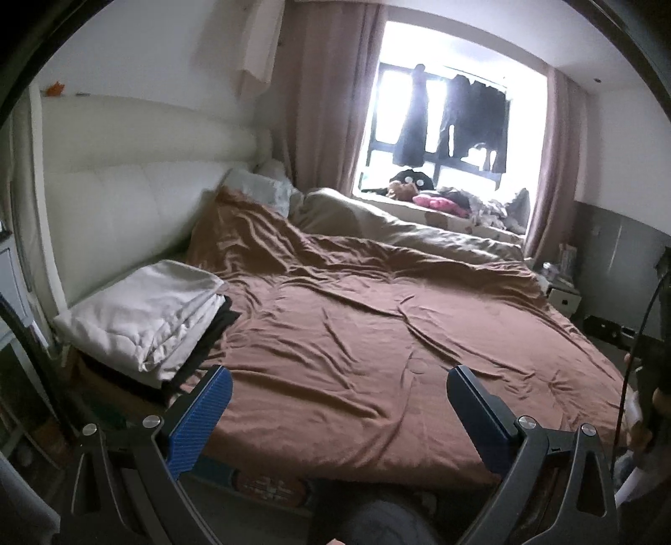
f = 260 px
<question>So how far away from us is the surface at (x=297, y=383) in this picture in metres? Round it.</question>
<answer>~0.42 m</answer>
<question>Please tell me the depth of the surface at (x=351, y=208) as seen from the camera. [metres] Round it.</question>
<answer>~1.29 m</answer>
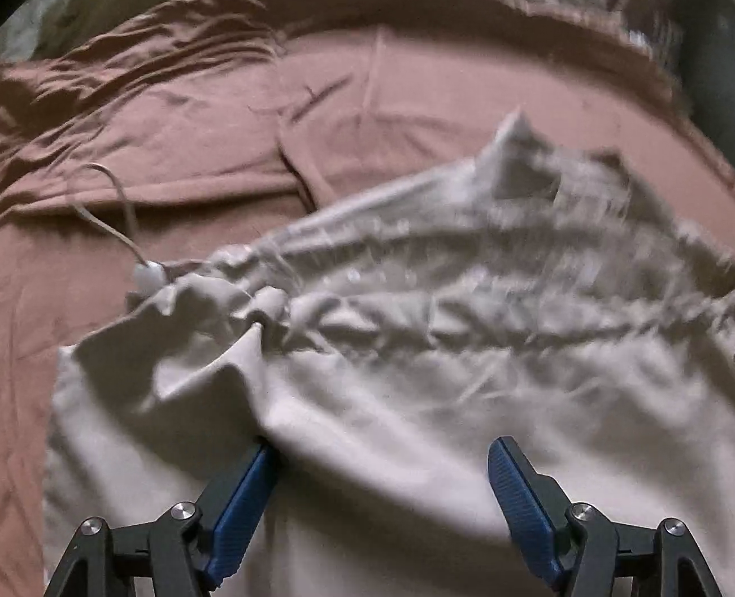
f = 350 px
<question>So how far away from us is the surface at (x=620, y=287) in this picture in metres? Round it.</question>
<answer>~0.16 m</answer>
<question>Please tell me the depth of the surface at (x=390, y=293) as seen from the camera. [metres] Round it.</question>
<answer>~0.14 m</answer>
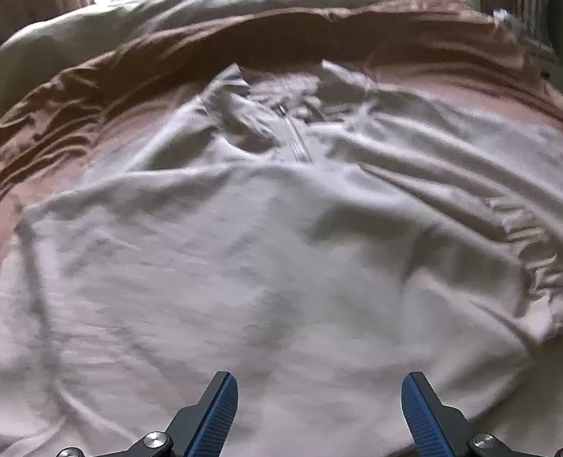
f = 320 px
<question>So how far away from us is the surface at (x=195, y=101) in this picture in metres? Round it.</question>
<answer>~0.34 m</answer>
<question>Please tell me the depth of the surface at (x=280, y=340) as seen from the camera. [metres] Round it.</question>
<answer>~0.16 m</answer>
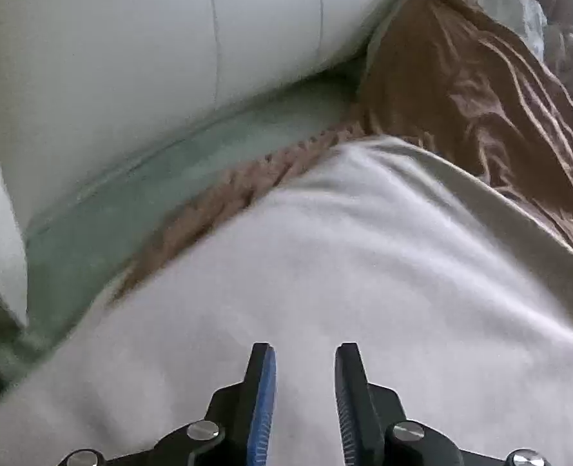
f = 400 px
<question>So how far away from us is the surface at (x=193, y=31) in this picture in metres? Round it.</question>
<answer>~0.35 m</answer>
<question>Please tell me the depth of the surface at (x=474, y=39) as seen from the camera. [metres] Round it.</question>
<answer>~0.61 m</answer>
